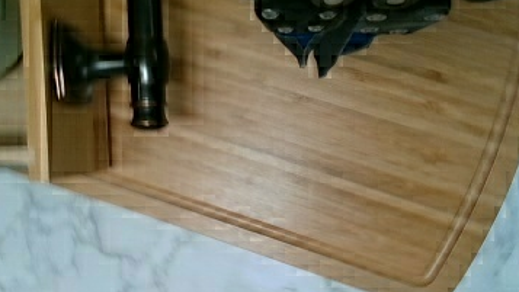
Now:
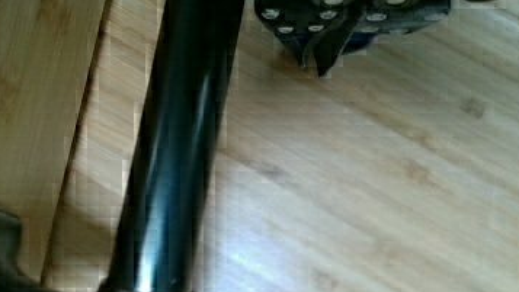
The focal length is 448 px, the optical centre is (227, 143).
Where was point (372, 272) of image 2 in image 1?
[238, 40]
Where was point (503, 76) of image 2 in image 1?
out of view
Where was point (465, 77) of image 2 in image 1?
out of view
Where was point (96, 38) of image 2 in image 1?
out of view
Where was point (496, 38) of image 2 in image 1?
out of view
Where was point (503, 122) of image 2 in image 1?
out of view
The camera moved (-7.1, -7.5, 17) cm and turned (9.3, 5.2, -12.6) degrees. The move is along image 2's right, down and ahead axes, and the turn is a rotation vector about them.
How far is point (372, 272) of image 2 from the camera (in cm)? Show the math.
Same point in image 1: (238, 40)
Lens distortion: small
Without the rotation = (238, 40) rotated by (-9.3, -5.2, 12.6) degrees = (212, 114)
Shift in x = 212 - 372 = -160 px
Pixels from centre = 212 - 227 = -15 px
Depth = (focal length × move right - pixels from centre × move ahead) / shift = (448 × (-7.1) - (-15) × 17) / (-160) = (-3180.8 - (-255)) / (-160) = -2925.8 / (-160) = 18.3 cm
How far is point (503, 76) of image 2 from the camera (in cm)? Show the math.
Same point in image 1: out of view, so can't triangulate
Estimated depth ≈ 19.0 cm
